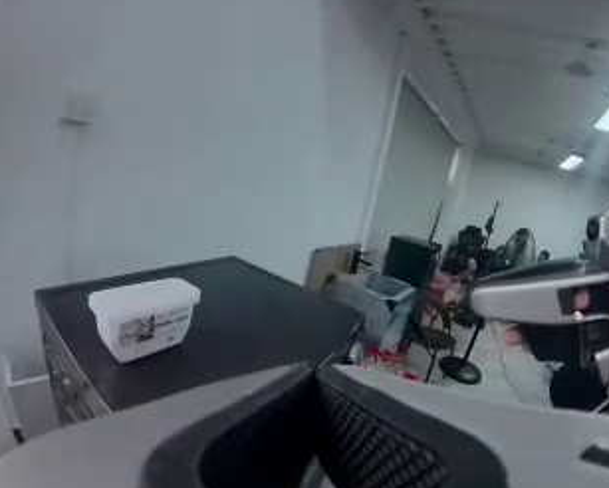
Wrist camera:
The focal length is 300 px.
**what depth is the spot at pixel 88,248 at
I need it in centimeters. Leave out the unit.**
86.1

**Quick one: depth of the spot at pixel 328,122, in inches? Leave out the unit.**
64.0

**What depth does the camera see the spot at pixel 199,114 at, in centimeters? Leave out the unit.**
101.6

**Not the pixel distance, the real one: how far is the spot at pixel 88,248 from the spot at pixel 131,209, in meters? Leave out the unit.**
0.196

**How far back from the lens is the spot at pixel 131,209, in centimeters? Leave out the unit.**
94.1

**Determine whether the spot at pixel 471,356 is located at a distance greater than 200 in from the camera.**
no

